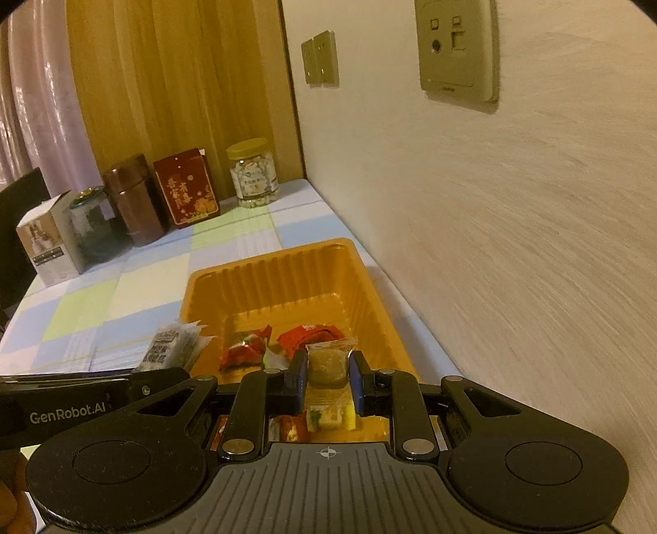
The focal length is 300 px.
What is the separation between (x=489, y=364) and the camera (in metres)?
0.24

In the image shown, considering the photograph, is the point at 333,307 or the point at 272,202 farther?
the point at 272,202

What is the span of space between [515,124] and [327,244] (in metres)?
0.27

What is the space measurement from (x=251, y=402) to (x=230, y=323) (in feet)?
1.08

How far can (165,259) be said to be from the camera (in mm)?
548

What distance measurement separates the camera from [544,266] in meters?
0.16

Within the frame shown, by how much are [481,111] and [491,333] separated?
0.568 feet

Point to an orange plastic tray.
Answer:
(370, 288)

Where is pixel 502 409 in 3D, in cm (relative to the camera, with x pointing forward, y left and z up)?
(6.9, -4.8, -3.4)

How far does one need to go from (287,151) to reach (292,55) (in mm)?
243

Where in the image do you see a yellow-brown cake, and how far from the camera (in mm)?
(327,366), 126 mm

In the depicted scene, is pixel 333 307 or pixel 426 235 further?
pixel 333 307

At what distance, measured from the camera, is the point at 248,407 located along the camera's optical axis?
0.07 metres

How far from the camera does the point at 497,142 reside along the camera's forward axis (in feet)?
0.53

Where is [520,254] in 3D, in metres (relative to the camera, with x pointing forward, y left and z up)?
(0.177, -0.130, 0.020)

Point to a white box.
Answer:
[47, 242]

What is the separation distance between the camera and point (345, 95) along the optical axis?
36.8cm

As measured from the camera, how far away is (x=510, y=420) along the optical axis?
6.0 centimetres

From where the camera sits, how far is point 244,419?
0.218 feet

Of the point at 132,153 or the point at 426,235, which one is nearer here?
the point at 426,235
